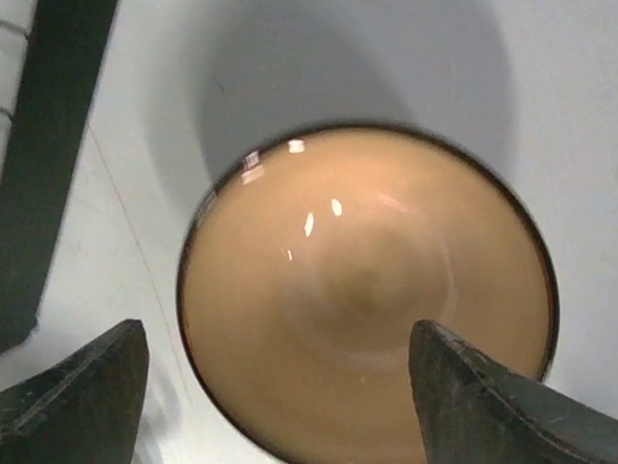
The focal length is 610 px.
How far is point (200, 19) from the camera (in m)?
0.264
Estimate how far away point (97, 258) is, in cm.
30.2
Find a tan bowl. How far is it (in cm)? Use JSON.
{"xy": [363, 233], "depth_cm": 24.9}
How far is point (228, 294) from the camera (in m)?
0.235
